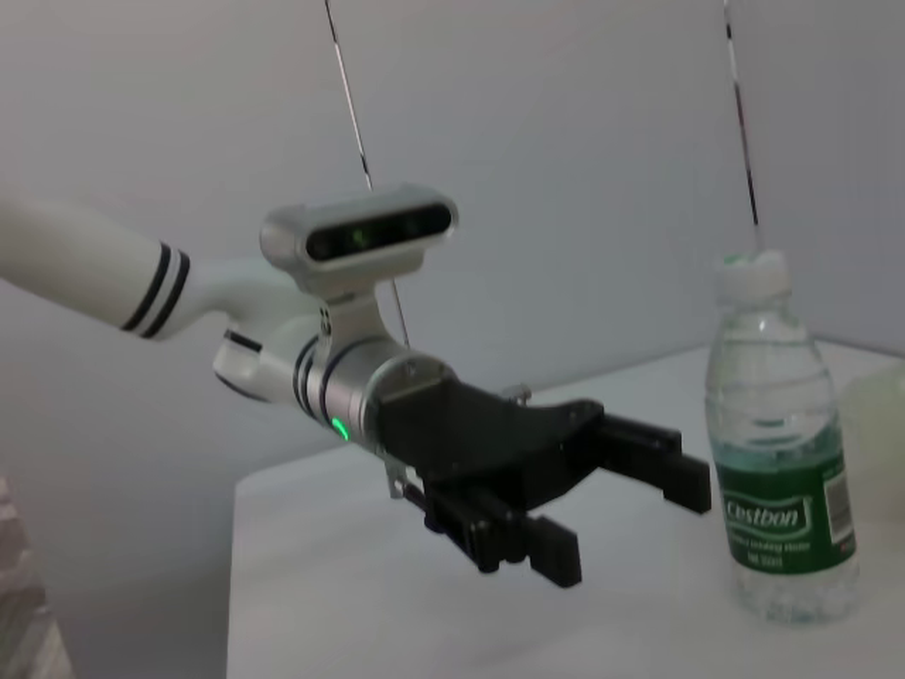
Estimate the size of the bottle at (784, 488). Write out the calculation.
True size ≈ 17.5 cm
Opposite edges: (745, 256), (807, 621)
Apparent size = √((807 - 745)² + (621 - 256)²) = 370 px
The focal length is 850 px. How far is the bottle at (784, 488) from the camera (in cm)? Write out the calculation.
Depth = focal length × true size / apparent size = 850 × 17.5 / 370 = 40.2 cm
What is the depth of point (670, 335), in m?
0.93
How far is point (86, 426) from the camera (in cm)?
80.2
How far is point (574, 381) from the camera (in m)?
0.92
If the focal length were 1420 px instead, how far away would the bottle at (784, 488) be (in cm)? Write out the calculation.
Depth = focal length × true size / apparent size = 1420 × 17.5 / 370 = 67.2 cm
